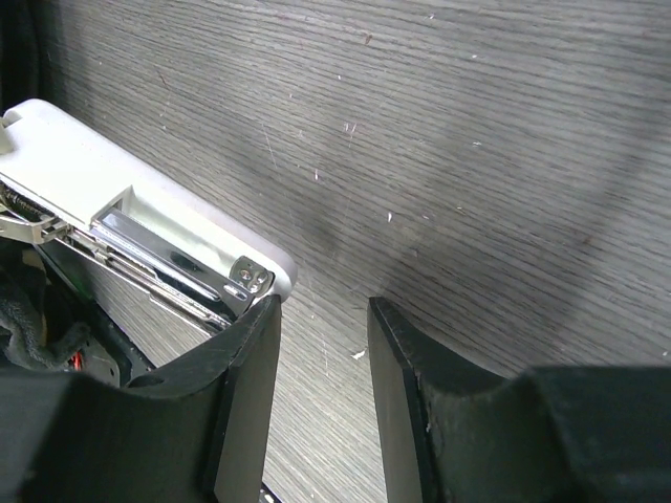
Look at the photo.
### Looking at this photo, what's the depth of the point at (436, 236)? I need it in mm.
131 mm

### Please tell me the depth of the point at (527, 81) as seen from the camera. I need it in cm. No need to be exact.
11 cm

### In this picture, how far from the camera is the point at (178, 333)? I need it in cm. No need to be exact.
25 cm

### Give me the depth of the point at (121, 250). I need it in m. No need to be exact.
0.12 m

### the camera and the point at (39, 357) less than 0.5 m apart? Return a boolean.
true

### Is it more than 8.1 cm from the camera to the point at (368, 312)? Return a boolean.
true

